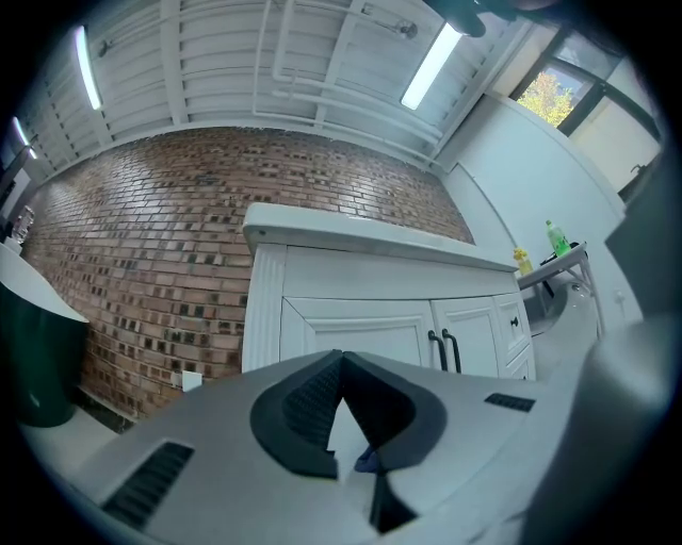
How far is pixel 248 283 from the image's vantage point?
0.673 m

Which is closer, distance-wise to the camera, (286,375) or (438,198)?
(286,375)

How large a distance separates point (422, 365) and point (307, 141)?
188.9 centimetres

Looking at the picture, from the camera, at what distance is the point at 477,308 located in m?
0.355

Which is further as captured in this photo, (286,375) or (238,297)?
(238,297)

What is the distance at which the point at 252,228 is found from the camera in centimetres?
22.8

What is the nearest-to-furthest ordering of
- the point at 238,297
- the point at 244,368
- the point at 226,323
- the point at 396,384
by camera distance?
the point at 396,384, the point at 244,368, the point at 226,323, the point at 238,297

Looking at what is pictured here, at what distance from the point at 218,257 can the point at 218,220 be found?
23.5 cm

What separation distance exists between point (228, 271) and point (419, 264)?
0.769 metres

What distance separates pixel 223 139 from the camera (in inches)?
40.86

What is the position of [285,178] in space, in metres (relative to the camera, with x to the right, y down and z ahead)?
(-0.385, -0.651, 1.024)

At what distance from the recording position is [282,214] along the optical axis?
0.792 feet

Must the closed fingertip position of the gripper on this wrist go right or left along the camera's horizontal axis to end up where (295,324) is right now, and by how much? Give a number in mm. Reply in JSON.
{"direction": "left", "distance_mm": 72}

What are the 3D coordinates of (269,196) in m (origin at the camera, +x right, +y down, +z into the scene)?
(-0.442, -0.462, 0.916)

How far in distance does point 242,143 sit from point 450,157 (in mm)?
2512

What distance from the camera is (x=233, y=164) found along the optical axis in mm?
948

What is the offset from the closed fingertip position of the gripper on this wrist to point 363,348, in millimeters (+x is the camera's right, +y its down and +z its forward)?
(31, 73, 129)

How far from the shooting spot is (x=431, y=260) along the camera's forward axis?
360 mm

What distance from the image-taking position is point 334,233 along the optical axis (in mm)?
257

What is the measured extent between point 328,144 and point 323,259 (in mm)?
1718

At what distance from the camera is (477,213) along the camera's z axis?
142.7 centimetres

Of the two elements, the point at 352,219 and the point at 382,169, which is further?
the point at 382,169

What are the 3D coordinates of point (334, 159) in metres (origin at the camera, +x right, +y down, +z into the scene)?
(-0.047, -1.015, 1.305)

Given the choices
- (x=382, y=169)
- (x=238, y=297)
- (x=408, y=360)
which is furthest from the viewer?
(x=382, y=169)

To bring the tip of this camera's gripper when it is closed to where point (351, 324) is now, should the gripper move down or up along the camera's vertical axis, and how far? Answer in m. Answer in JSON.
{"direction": "down", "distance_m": 0.034}

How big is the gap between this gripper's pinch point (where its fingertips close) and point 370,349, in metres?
0.158

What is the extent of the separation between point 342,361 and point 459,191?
240.9 centimetres
